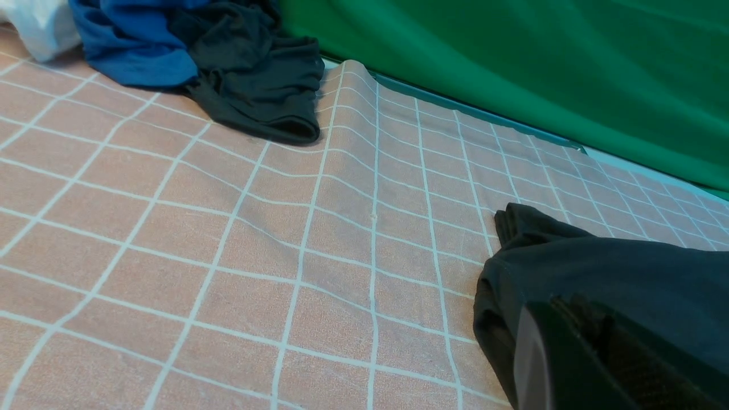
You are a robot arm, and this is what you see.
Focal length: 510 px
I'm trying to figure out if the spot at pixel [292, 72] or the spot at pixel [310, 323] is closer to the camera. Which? The spot at pixel [310, 323]
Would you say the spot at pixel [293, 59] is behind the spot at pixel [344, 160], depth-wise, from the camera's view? Yes
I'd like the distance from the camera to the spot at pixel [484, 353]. 0.304 m
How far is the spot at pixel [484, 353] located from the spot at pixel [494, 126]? 0.349 m
